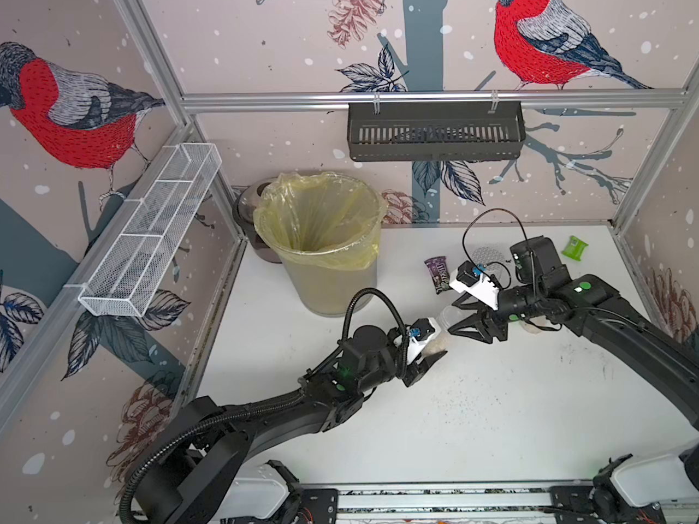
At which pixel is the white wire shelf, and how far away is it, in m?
(120, 285), 0.710 m
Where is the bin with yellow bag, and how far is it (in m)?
(324, 230), 1.051 m
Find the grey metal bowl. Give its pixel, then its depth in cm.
(246, 197), 109.7 cm
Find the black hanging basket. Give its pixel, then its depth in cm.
(384, 132), 108.7 cm
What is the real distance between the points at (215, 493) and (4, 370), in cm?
38.3
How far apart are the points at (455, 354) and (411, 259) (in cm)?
30.3
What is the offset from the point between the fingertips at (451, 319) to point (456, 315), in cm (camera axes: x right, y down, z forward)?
1.1, -0.3, 2.2
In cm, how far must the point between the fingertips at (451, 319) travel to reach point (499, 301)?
11.3
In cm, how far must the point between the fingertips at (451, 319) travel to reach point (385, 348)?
16.1
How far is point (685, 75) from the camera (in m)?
0.919
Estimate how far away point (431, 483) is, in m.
0.787
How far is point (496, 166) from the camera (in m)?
1.128
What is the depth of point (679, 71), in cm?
91.0
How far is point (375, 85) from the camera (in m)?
0.955
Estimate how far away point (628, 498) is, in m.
0.624
